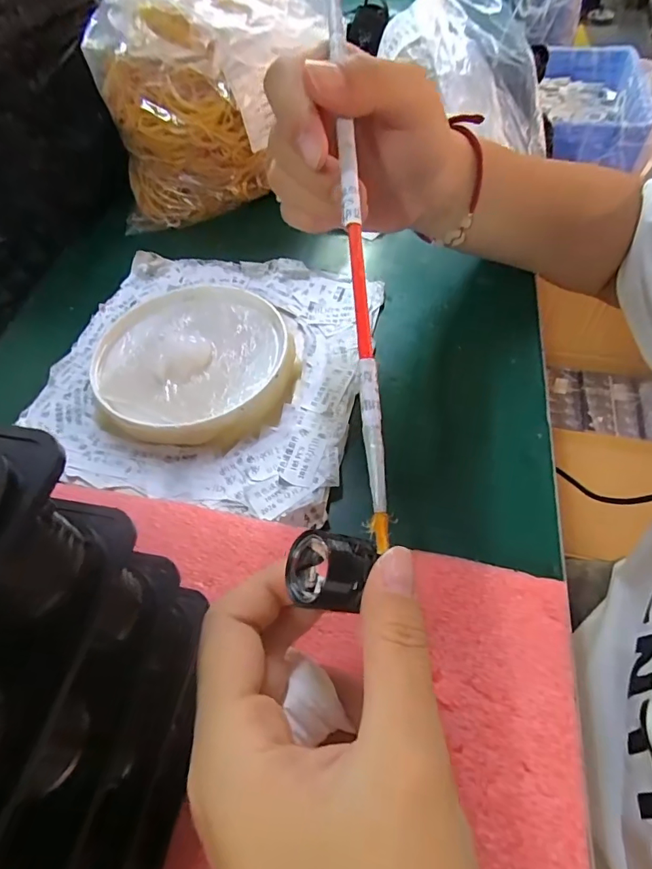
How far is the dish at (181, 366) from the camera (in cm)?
28.6
